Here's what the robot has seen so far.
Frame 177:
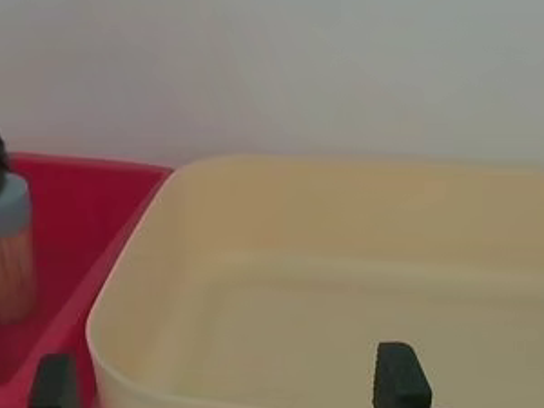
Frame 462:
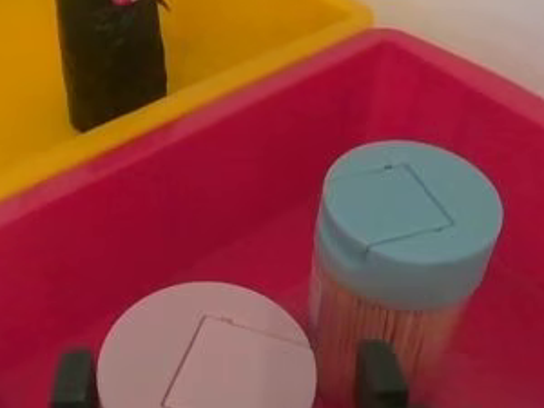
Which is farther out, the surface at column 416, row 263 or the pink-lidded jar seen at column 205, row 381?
The surface at column 416, row 263 is deeper.

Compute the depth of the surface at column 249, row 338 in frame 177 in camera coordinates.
Approximately 429 millimetres.

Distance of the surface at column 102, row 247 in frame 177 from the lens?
It's about 497 millimetres away.

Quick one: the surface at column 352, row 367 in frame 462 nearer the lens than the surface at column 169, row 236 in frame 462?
Yes.

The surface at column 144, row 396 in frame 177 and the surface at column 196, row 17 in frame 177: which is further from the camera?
The surface at column 196, row 17 in frame 177 is farther.

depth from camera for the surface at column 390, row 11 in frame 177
490 millimetres, roughly.

